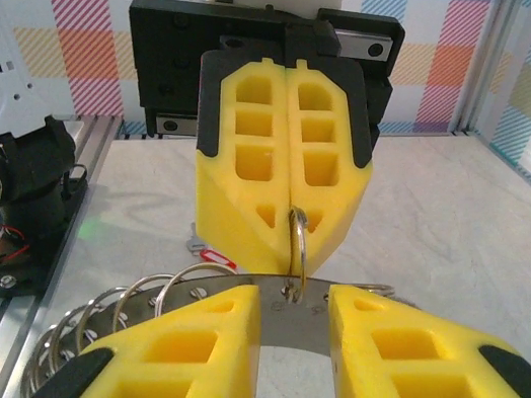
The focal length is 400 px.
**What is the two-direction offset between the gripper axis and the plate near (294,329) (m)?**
0.000 m left; 0.015 m down

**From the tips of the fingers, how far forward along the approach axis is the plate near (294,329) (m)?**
0.006 m

